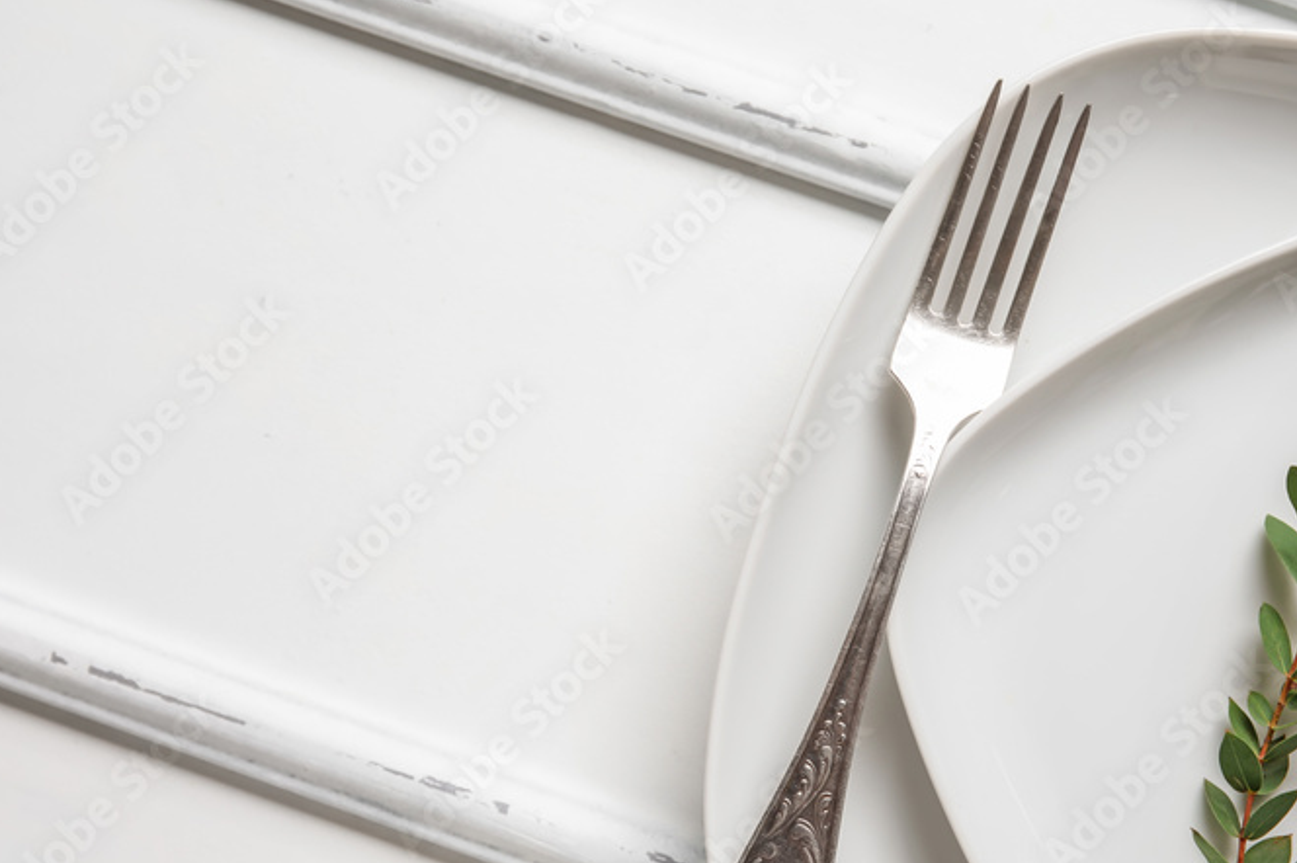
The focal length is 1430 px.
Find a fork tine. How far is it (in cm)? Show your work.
Location: (1016, 219)
Opposite edges: (977, 327), (1061, 94)
Size in the image = √((1061 − 977)² + (327 − 94)²) = 248 px
Actual size ≈ 4.9 cm
Distance from the camera = focal length × actual size / size in the image = 1430 × 4.9 / 248 = 28.3 cm
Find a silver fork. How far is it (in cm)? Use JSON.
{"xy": [940, 403], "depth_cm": 28.6}
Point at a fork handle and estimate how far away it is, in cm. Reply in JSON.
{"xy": [805, 815], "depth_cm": 27.9}
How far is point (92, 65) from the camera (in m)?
0.343
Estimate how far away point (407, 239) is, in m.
0.338
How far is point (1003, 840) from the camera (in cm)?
29.6
